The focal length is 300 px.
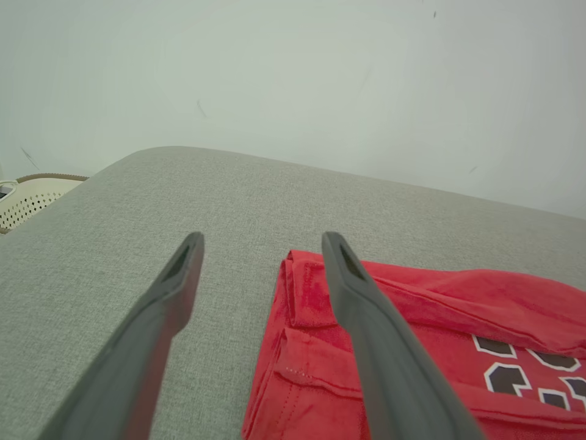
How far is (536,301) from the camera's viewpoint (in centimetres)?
23.7

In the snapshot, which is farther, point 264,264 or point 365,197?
point 365,197

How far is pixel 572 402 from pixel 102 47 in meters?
0.780

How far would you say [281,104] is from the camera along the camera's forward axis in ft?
1.887

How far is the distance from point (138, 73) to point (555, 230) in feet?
2.372

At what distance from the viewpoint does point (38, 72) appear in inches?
21.58

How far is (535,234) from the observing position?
0.376m

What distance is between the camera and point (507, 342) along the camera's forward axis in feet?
0.711

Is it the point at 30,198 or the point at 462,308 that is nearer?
the point at 462,308

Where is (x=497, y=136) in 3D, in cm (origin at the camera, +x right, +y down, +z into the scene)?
(38.5, -15.8, 59.4)

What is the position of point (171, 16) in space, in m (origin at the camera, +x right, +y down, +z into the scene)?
(-0.220, -0.371, 0.504)

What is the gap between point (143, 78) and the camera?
21.84 inches

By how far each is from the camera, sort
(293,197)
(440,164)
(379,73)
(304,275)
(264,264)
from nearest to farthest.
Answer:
(304,275) → (264,264) → (293,197) → (379,73) → (440,164)

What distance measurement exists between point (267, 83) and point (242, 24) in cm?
10.9

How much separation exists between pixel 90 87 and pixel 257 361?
2.175 ft

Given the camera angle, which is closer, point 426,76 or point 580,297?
point 580,297

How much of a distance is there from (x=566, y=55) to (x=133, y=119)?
0.808m

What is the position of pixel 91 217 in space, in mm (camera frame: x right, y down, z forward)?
(-194, -2, 266)

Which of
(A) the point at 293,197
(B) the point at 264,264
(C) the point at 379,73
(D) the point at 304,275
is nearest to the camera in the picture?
(D) the point at 304,275

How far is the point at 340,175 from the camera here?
431 millimetres

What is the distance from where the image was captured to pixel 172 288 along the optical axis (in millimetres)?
79

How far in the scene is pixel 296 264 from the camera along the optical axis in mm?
215

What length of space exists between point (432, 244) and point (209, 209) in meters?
0.223
